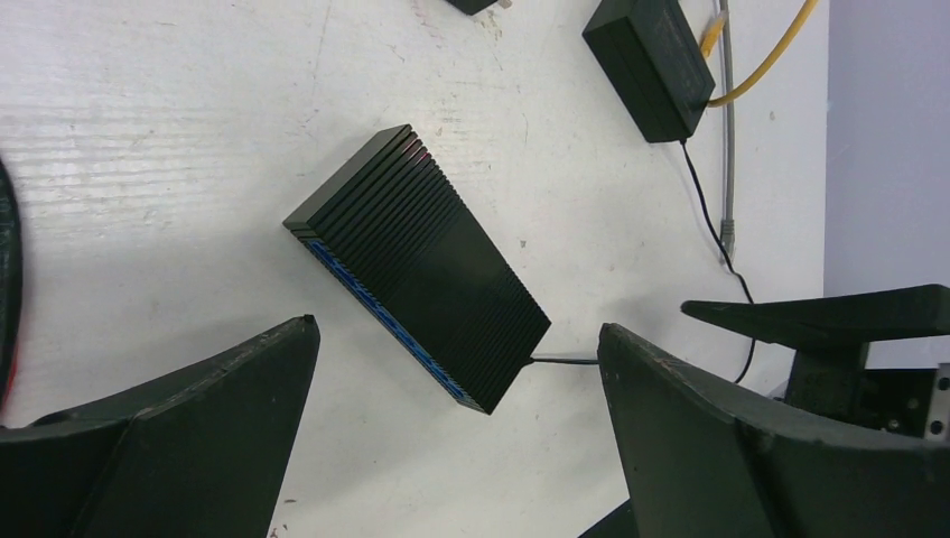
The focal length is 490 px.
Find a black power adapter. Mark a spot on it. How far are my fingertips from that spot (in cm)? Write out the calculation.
Where the fingertips would meet: at (455, 330), depth ≈ 14.9 cm
Black power adapter: at (638, 34), depth ≈ 30.1 cm
Ahead = object depth - fingertip depth = 30.1 - 14.9 = 15.2 cm
Right of the fingertips ≈ 10.9 cm
Down from the fingertips ≈ -16.8 cm
Total distance = sqrt(ahead^2 + right^2 + down^2) = sqrt(15.2^2 + 10.9^2 + (-16.8)^2) = 25.1 cm
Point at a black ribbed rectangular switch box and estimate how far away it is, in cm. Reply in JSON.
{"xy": [384, 223], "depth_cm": 21.1}
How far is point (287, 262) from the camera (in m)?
0.21
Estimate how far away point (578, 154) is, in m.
0.33
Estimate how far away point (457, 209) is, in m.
0.23
